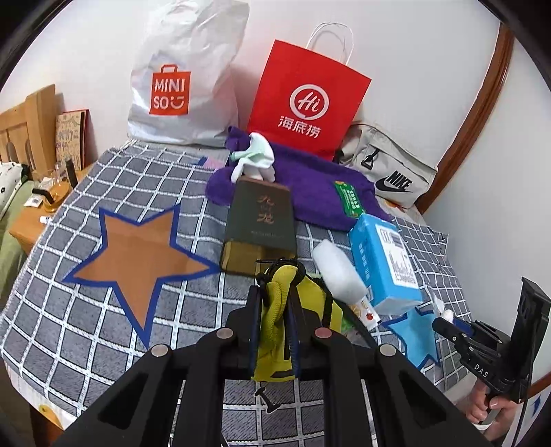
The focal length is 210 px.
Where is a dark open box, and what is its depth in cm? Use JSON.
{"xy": [258, 227], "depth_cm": 22.5}
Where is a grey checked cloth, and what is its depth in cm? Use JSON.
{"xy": [103, 330], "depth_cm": 14.9}
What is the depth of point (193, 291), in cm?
21.8
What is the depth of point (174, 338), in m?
0.177
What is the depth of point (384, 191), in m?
0.526
